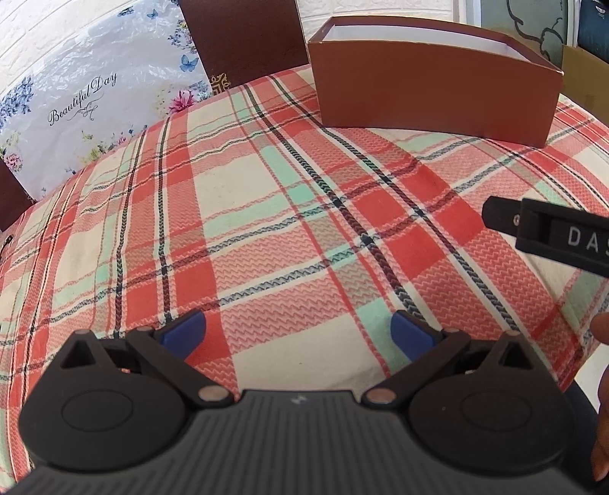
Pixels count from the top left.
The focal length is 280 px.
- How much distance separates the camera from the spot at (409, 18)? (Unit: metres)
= 0.287
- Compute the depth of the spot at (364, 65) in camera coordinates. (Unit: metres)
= 0.225
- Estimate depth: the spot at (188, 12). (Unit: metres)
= 0.342
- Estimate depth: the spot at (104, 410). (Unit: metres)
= 0.045
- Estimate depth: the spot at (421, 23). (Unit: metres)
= 0.287
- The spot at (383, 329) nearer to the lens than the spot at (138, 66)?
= Yes
